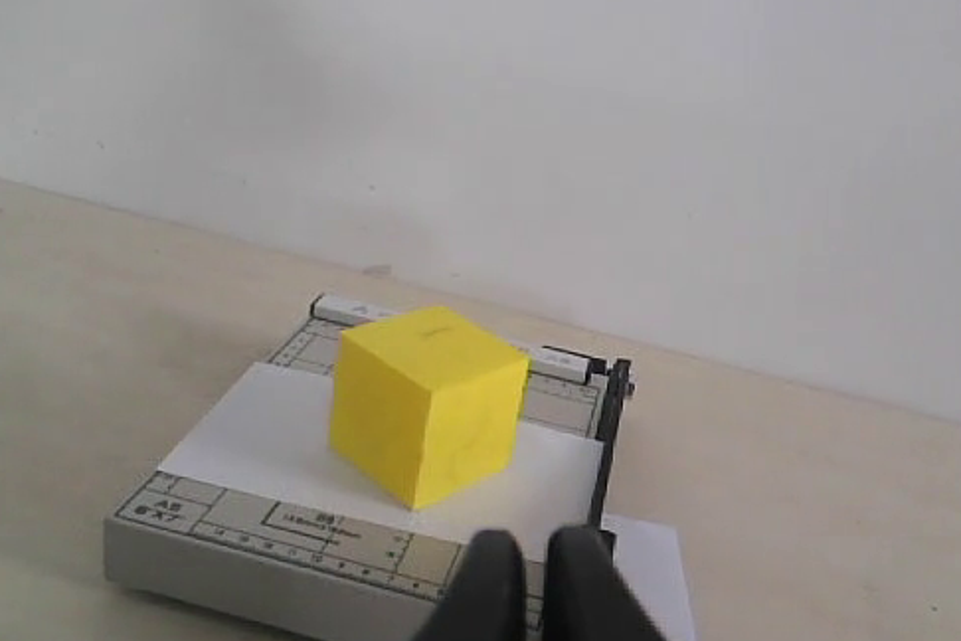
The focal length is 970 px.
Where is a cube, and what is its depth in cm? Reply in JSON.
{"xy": [428, 404], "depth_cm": 39.6}
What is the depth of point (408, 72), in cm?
65.3
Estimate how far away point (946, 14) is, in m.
0.565
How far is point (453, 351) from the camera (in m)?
0.425
